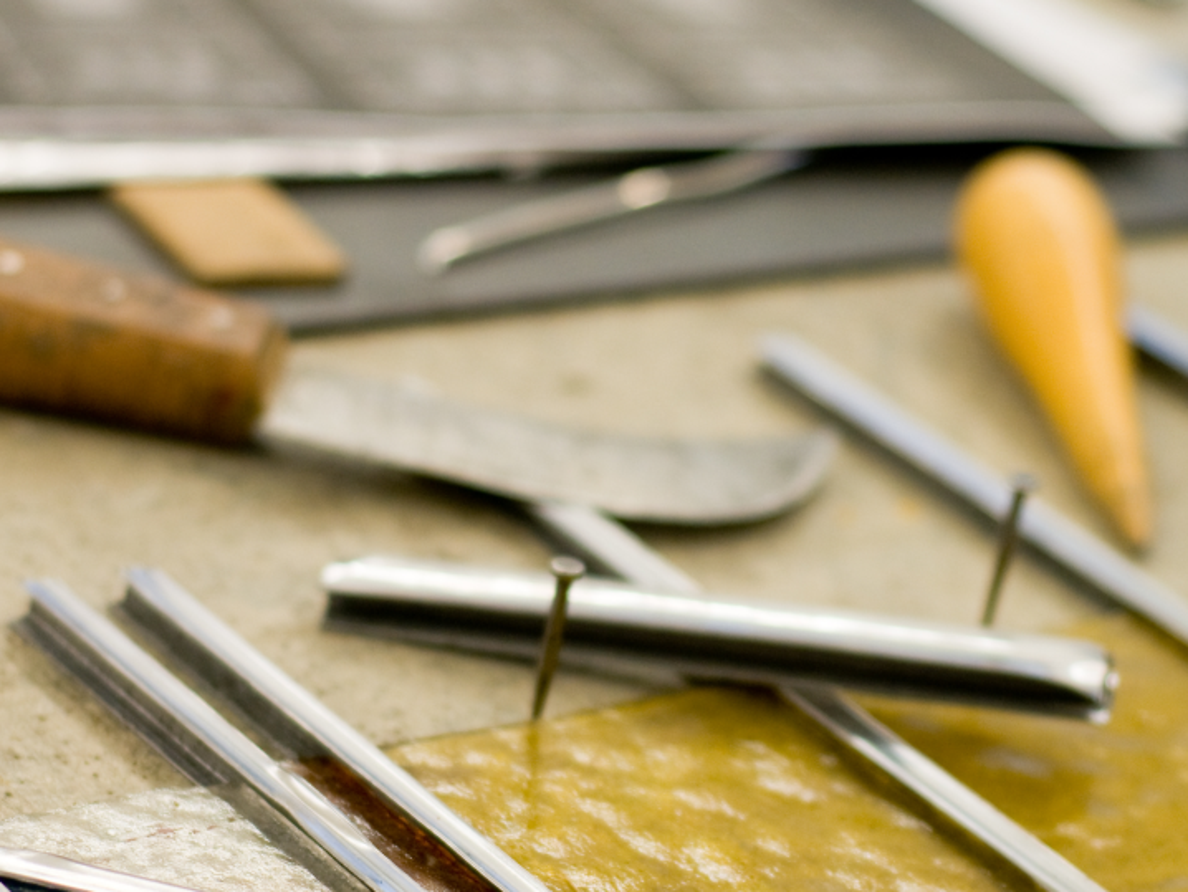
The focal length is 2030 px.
Figure out the length of the metal blade.
a: 95 mm
b: 24 mm
c: 47 mm
Answer:
a: 95 mm
Ranking the metal nail at 555,628 and the tan wood block at 232,230 by distance from the camera, which comes out farther?
a: the metal nail
b: the tan wood block
Answer:
b: the tan wood block
What's the minimum gripper opening that fits around the blurred background tool at 1059,315?
a: 27 mm
b: 12 mm
Answer:
a: 27 mm
